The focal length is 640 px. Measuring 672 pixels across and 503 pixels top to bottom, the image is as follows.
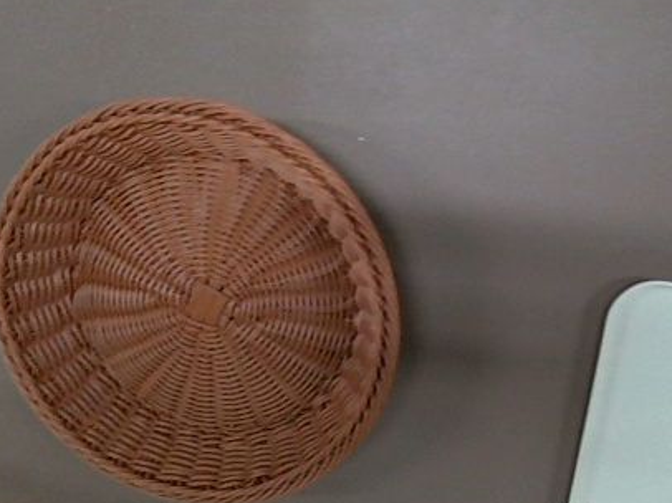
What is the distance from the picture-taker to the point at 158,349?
51.3 centimetres

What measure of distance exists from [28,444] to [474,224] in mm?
419

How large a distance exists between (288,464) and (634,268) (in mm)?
292

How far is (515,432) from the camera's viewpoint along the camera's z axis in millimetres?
481

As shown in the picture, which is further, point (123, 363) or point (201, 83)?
point (123, 363)

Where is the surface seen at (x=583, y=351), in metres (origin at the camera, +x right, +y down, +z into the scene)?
(0.185, 0.074, 0.458)

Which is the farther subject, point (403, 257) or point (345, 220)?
point (403, 257)

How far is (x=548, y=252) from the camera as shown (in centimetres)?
45.0

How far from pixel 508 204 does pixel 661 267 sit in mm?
119

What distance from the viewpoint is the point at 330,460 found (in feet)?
1.486

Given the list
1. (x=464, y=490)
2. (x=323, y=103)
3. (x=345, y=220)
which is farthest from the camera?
(x=464, y=490)

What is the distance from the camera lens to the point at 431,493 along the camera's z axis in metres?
0.505

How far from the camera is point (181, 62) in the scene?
18.78 inches

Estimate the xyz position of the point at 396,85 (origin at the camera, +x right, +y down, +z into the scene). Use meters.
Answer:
(0.043, -0.113, 0.450)

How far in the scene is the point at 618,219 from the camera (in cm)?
43.6

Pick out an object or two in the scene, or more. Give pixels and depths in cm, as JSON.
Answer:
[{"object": "basket", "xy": [191, 300], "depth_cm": 50.1}]

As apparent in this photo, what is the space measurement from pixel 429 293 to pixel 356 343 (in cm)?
6.5

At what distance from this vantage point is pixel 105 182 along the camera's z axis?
0.486 metres
